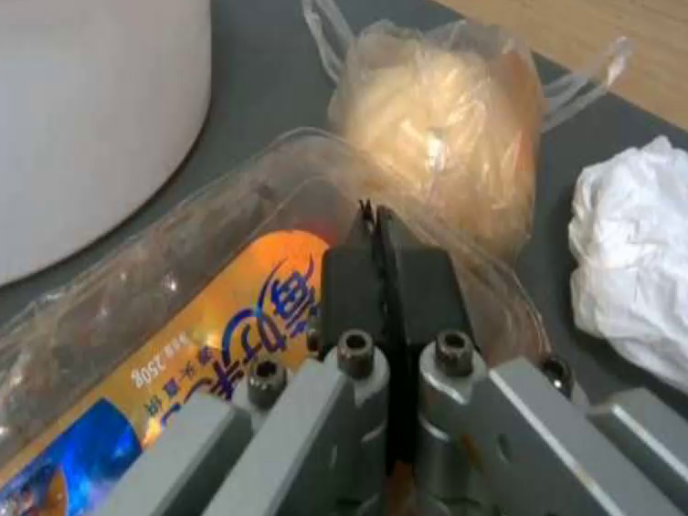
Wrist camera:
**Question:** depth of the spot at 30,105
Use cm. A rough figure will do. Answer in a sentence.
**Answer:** Along the camera's viewing axis, the spot at 30,105 is 13 centimetres out.

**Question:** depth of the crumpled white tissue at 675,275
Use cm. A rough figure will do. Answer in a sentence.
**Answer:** From the lens, the crumpled white tissue at 675,275 is about 14 centimetres away.

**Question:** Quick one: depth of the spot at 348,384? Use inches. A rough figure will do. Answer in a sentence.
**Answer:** Looking through the camera, the spot at 348,384 is about 3 inches away.

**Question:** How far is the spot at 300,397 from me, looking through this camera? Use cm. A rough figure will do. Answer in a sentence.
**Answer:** From the viewpoint of this photo, the spot at 300,397 is 8 centimetres away.

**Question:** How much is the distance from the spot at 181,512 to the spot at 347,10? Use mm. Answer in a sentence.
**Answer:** The distance of the spot at 181,512 from the spot at 347,10 is about 282 millimetres.

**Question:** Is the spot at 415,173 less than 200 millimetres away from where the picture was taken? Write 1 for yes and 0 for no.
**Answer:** 1

